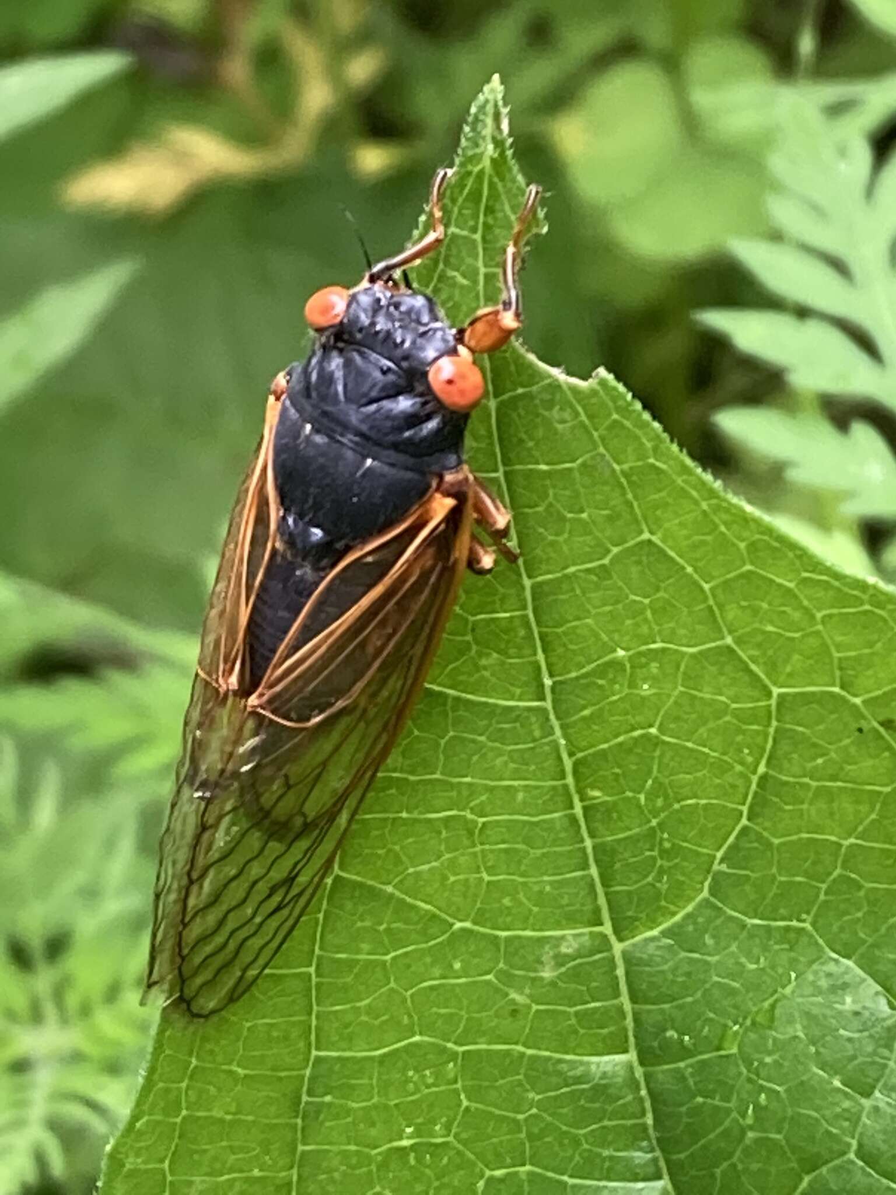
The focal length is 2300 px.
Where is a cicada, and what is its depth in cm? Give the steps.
Location: (326, 612)
Endpoints: (195, 1012), (445, 170)
Apparent size = √((445 - 195)² + (1012 - 170)²) = 878 px
Real size ≈ 4.4 cm
Depth = focal length · real size / apparent size = 2300 · 4.4 / 878 = 11.5 cm
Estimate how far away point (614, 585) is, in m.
0.097
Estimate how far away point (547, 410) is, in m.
0.096
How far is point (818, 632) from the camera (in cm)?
9.6
